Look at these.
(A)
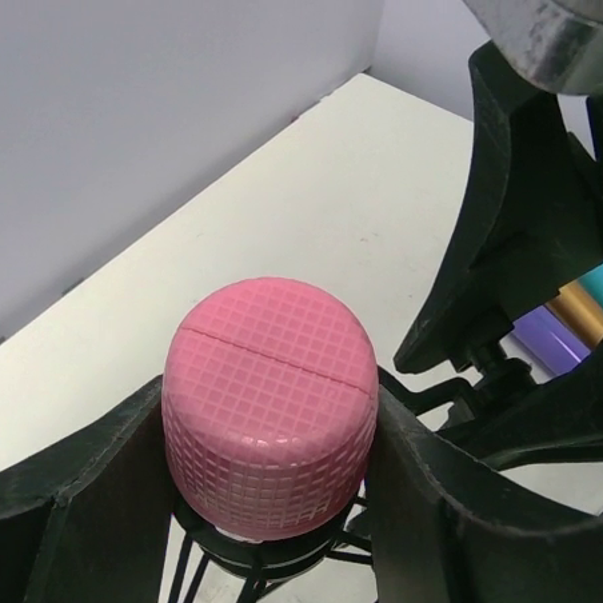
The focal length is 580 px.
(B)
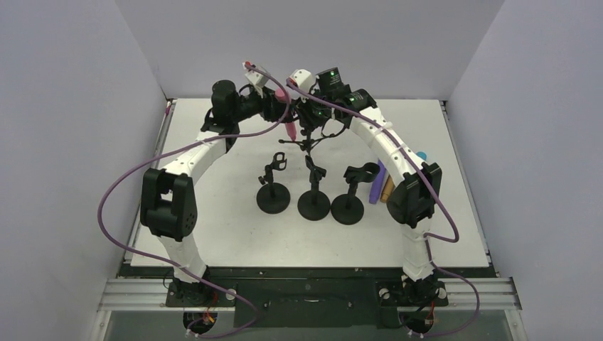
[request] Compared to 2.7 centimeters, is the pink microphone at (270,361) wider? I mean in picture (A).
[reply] Yes.
